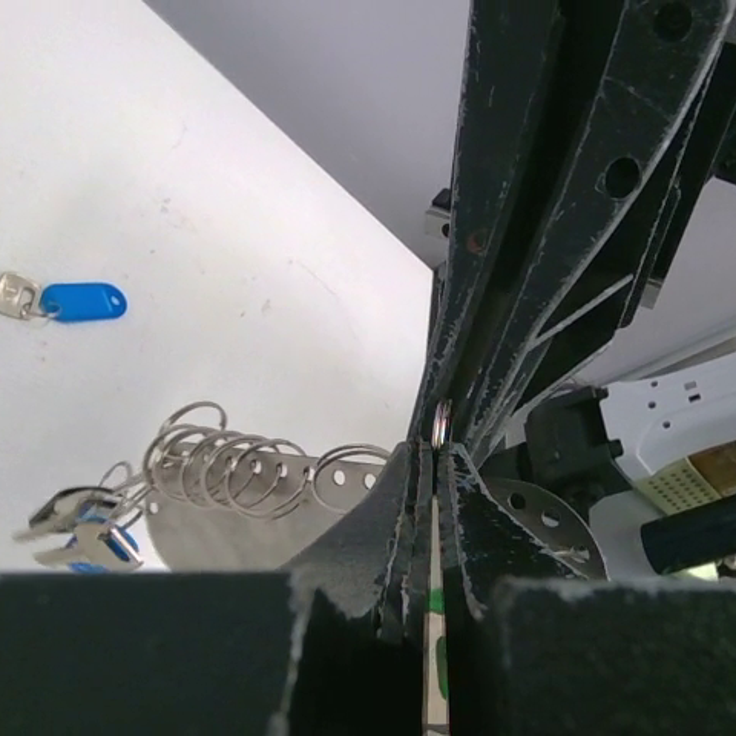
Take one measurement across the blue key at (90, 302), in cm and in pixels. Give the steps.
Actual size ≈ 4.6 cm
Edges: (40, 302), (126, 302)
Size in the image = 126 − 40 = 86 px
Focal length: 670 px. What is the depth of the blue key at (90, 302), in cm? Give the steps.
Depth = focal length × actual size / size in the image = 670 × 4.6 / 86 = 35.8 cm
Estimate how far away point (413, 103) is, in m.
0.63
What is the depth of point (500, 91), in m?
0.16
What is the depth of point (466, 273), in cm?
16.1
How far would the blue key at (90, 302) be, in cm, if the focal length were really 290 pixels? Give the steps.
Depth = focal length × actual size / size in the image = 290 × 4.6 / 86 = 15.5 cm
